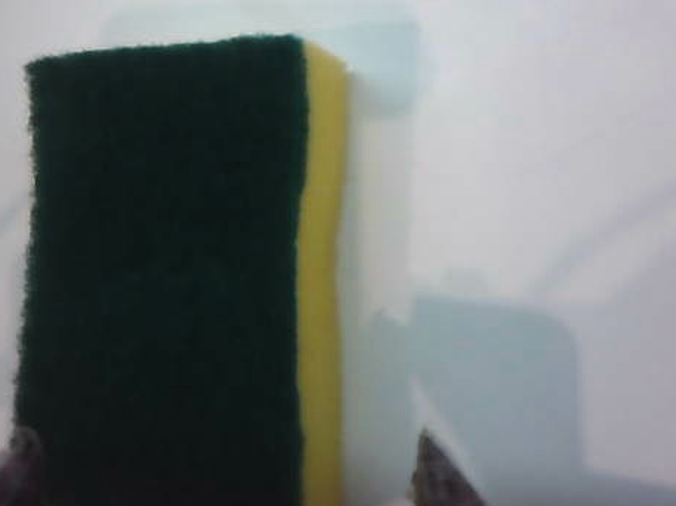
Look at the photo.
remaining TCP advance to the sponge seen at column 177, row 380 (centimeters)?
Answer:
3.8 centimeters
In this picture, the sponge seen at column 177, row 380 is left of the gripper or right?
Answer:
Left
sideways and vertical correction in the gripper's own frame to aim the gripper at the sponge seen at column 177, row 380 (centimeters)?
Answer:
1.7 centimeters left, 3.0 centimeters down
